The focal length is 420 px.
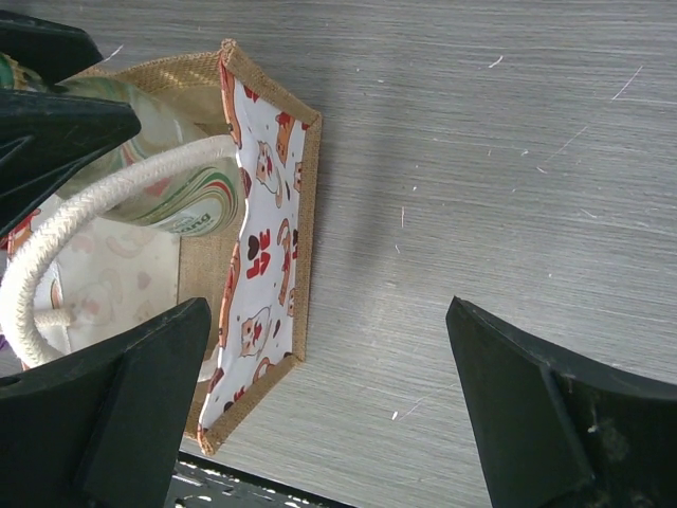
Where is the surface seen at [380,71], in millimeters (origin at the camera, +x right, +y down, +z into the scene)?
(38, -151, 334)

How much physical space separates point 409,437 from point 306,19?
36.5 cm

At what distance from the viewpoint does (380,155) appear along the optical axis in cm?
34.0

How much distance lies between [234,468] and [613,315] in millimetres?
358

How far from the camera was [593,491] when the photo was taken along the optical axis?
71 mm

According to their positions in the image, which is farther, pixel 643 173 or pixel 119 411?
pixel 643 173

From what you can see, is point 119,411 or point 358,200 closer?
point 119,411

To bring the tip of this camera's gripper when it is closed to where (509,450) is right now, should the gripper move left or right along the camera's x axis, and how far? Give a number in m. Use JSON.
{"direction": "right", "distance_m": 0.045}

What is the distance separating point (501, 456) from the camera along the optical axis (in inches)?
4.08

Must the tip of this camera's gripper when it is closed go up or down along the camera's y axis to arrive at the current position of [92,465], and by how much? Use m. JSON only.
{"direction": "down", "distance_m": 0.022}

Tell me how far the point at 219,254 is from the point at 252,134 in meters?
0.175

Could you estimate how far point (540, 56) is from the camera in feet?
1.004

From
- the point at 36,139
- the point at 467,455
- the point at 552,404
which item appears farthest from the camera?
the point at 467,455

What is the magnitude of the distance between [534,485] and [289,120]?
0.278m

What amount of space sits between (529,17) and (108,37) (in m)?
0.367

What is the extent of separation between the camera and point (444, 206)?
332 mm

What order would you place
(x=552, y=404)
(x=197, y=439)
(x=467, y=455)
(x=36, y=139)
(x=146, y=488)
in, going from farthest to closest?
1. (x=467, y=455)
2. (x=197, y=439)
3. (x=36, y=139)
4. (x=146, y=488)
5. (x=552, y=404)

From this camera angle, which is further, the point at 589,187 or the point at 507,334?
the point at 589,187

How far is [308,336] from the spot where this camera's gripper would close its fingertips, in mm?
227

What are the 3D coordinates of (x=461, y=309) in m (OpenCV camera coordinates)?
(0.042, 0.017, 0.136)

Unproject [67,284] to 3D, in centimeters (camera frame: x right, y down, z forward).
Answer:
(-18.3, 1.7, 28.4)

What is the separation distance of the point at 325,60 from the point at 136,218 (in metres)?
0.219

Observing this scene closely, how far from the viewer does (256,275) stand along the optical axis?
0.253 meters

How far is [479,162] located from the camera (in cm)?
32.3

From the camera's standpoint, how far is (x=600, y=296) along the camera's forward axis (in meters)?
0.312

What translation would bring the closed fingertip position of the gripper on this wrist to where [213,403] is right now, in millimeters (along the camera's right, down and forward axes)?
(-64, 63, 81)

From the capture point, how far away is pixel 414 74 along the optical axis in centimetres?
32.8
